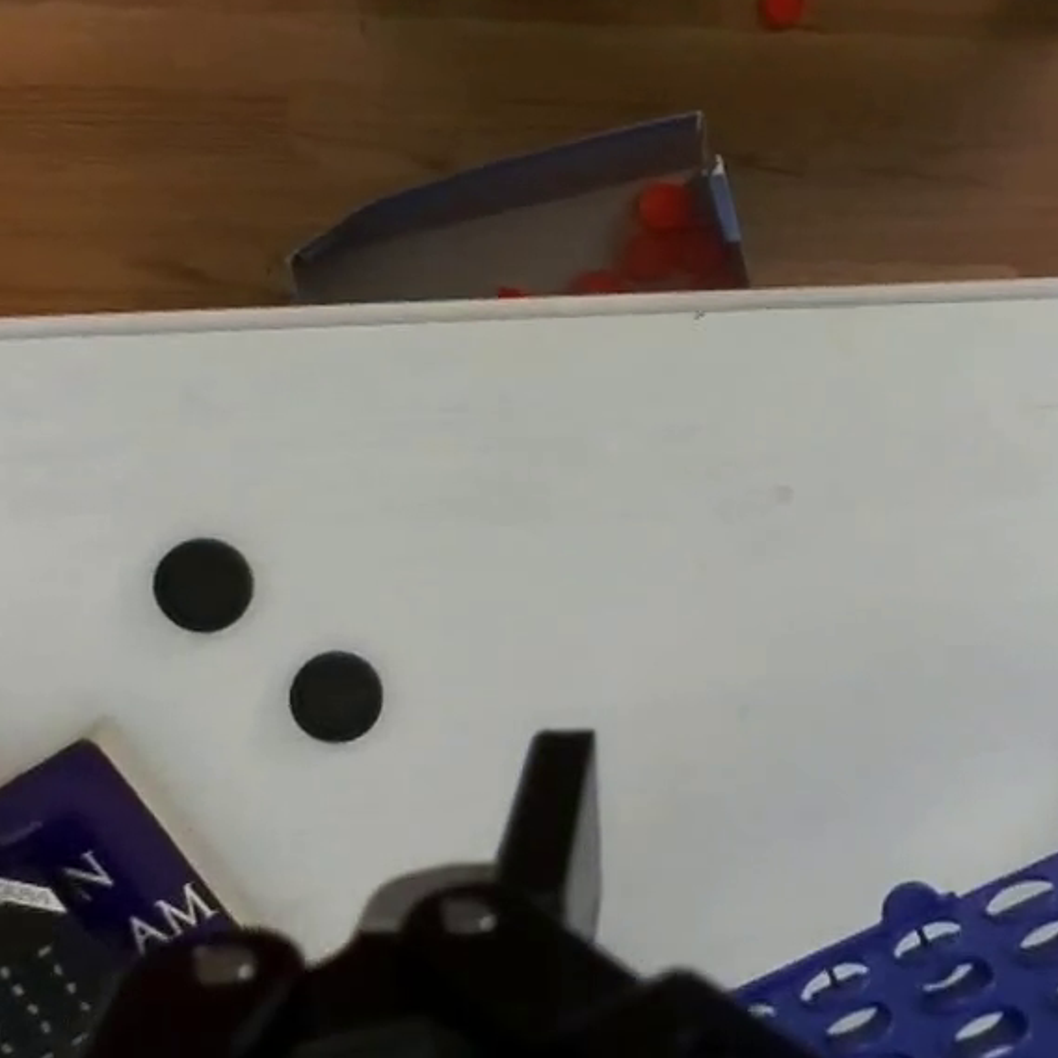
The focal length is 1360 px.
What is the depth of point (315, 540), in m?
0.47
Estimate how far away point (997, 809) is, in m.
0.52
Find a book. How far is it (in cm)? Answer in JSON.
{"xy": [25, 900], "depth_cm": 42.7}
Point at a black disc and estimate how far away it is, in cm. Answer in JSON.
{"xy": [339, 690], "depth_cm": 48.1}
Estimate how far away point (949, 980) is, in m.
0.42
